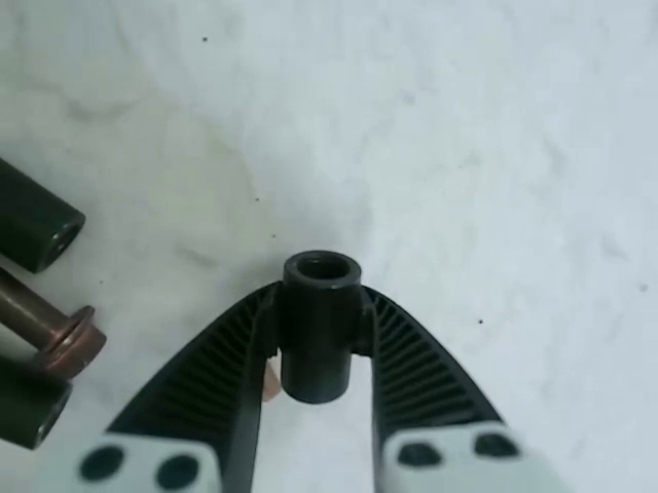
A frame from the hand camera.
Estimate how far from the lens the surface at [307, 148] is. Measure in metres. 0.128 m
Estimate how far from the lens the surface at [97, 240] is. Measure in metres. 0.128 m
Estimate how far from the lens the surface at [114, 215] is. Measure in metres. 0.127 m
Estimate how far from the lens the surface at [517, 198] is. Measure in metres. 0.135 m
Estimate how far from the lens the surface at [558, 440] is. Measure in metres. 0.150 m
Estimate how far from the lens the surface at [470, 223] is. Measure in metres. 0.136 m
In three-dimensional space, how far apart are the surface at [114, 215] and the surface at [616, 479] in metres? 0.179 m
